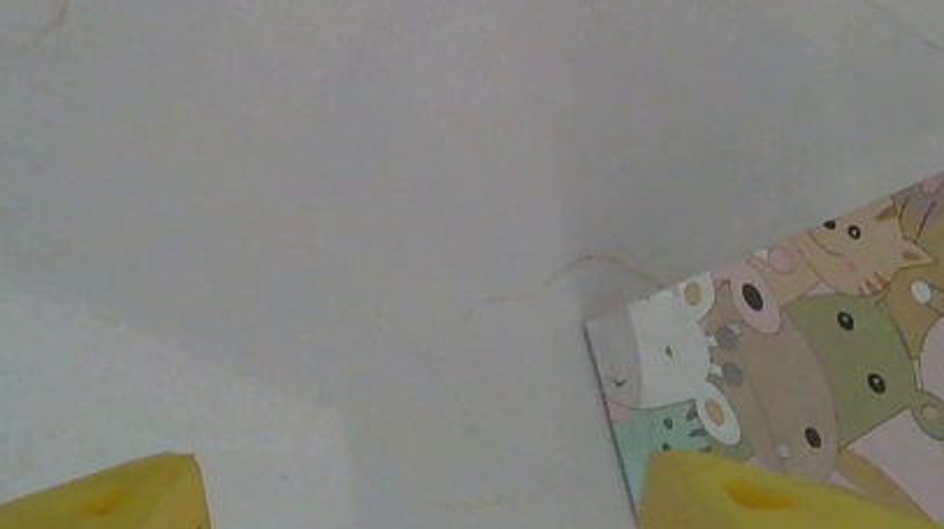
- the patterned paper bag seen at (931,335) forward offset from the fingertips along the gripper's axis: 116 mm
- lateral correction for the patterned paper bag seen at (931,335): right
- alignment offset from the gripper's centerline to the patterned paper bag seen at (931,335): right by 127 mm; down by 65 mm
